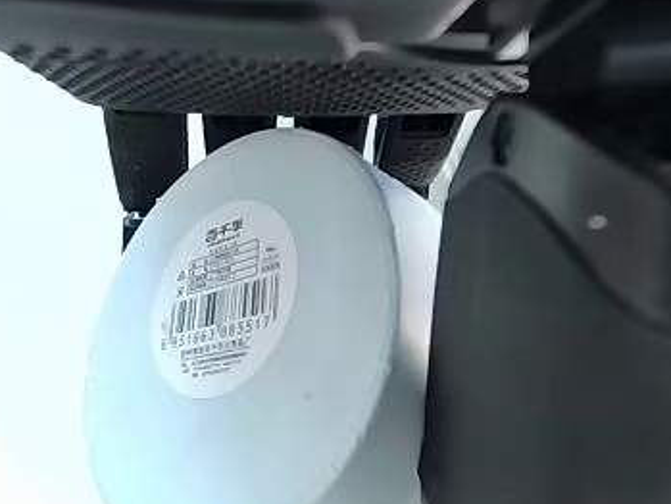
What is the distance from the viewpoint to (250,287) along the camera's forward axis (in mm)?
85

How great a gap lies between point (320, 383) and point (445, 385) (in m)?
0.02

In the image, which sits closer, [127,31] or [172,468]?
[127,31]

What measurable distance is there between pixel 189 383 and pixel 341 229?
0.107 ft

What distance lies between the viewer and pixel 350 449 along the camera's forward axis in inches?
2.55

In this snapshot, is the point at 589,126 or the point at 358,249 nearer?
the point at 589,126

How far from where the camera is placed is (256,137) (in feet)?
0.33

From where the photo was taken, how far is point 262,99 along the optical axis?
0.277ft

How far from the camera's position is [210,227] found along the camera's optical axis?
0.316 ft

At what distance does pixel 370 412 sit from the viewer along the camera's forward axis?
65 mm

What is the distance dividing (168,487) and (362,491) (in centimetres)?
3.0

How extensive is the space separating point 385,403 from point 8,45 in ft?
0.19

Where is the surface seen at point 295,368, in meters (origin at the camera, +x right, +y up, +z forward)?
(-0.005, -0.015, 0.074)

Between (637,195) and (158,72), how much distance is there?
0.06 metres

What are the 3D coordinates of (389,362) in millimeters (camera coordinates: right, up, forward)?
(6, -13, 66)

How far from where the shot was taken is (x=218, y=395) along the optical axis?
0.08 metres

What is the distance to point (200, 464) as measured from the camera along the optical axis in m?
0.08

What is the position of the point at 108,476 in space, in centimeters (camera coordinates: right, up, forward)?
(-3.5, -3.5, 8.5)

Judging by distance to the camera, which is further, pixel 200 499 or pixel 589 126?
pixel 200 499

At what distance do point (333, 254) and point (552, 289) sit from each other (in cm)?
3.4

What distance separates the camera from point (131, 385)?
9.1 cm
